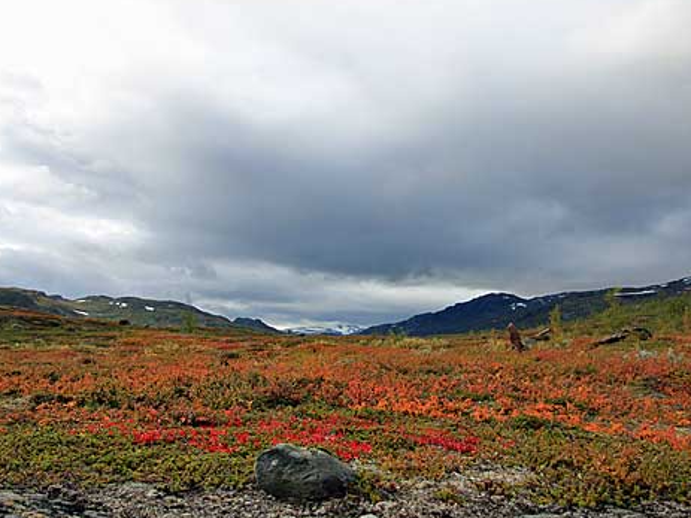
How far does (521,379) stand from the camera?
27340 mm

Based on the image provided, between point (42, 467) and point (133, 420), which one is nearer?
point (42, 467)

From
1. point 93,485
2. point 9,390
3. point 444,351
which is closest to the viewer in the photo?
point 93,485

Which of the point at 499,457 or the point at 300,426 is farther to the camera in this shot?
the point at 300,426

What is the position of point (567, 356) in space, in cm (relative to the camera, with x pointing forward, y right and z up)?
(3493, 1472, -647)

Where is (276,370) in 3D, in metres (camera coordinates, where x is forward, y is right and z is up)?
(28.96, -3.79, -6.21)

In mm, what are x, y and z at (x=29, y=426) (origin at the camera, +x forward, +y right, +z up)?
(16865, -10191, -5402)

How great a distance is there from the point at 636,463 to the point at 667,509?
7.39 ft

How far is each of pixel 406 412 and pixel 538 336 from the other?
41.4 m

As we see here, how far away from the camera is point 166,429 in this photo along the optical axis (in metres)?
16.8

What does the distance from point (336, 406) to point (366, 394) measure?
1.95m

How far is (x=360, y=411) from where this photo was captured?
20.3 metres

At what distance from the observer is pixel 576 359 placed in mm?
32989

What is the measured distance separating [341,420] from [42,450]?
937cm

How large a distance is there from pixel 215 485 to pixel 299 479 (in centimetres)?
202

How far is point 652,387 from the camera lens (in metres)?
25.9

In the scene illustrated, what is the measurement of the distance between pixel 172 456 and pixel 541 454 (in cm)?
978

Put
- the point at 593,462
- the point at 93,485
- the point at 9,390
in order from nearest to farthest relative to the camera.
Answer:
the point at 93,485 < the point at 593,462 < the point at 9,390

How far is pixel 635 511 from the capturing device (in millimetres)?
11021

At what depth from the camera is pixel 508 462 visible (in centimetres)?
1388

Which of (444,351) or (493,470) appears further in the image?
(444,351)

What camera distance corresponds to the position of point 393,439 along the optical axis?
15.7 meters

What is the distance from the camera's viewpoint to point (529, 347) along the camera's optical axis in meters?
45.9
